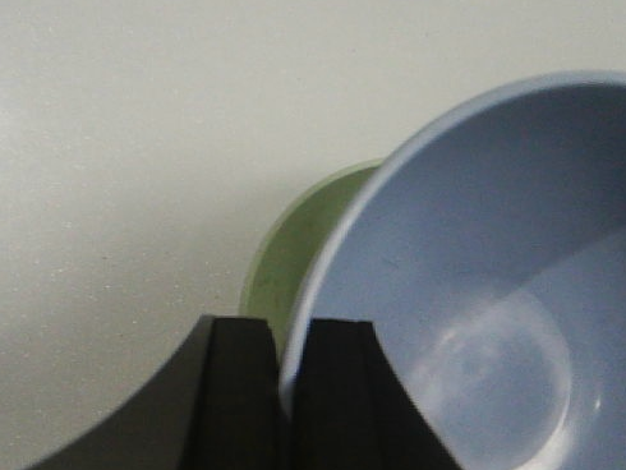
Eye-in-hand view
Guess how far the spot at column 104, row 63 is from the lens.
Answer:
Somewhere near 295 mm.
Of the spot at column 429, row 206 and the spot at column 493, row 69, which lies nearer to the camera?
Answer:
The spot at column 429, row 206 is closest.
Report the depth value at the spot at column 469, row 302.
Answer:
It's roughly 167 mm from the lens.
Work out whether the spot at column 537, row 229 or the spot at column 26, row 244 is the more distant one.
Answer:
The spot at column 26, row 244 lies farther out.
is the camera less than 300 mm away from the spot at column 474, row 144
Yes or no?
Answer:
Yes.
